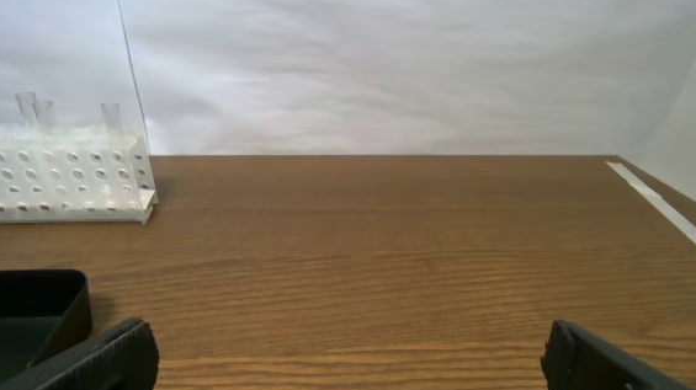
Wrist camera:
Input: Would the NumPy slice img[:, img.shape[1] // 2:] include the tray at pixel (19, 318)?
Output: no
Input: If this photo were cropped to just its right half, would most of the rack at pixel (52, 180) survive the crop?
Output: no
